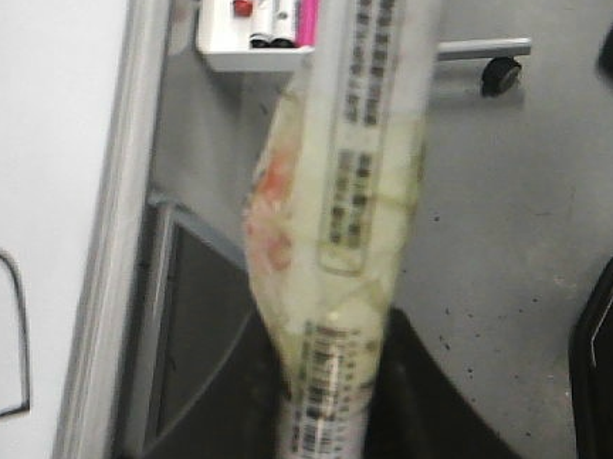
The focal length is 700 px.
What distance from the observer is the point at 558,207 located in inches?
42.09

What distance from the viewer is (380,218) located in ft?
0.277

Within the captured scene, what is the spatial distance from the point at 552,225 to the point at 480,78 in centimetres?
27.6

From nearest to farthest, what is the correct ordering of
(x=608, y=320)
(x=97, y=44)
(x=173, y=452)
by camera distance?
(x=173, y=452)
(x=97, y=44)
(x=608, y=320)

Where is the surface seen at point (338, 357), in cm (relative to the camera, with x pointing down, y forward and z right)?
(1.7, 9.3, 0.4)

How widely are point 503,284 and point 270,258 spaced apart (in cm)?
100.6

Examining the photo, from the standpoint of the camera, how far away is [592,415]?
90.8cm

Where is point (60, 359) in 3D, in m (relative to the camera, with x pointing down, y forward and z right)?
(0.045, 0.256, -0.087)

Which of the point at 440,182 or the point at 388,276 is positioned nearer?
the point at 388,276

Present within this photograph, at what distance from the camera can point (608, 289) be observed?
0.936 metres

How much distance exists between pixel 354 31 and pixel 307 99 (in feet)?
0.037

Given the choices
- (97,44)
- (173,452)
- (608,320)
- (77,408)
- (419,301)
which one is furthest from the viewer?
(419,301)

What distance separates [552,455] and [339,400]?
0.980 meters

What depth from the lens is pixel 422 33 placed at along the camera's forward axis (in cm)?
7.4

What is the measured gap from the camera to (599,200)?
3.471ft

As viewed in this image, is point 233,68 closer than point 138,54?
No

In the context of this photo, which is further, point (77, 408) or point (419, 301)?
point (419, 301)

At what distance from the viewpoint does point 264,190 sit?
0.097m

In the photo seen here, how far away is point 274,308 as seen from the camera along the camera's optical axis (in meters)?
0.097

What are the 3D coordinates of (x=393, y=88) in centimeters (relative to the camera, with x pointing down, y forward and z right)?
(-1.6, 7.6, 1.0)

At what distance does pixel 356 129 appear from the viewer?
79 mm

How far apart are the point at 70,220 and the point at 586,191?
3.137ft

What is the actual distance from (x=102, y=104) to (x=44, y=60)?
2.7cm
